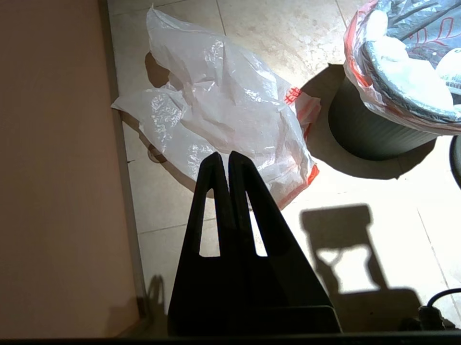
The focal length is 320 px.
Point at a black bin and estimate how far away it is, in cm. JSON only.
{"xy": [370, 133], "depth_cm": 57.6}
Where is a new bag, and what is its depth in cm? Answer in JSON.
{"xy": [222, 105], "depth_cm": 59.2}
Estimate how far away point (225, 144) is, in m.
0.610
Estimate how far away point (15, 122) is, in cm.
31.8
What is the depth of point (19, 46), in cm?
35.5
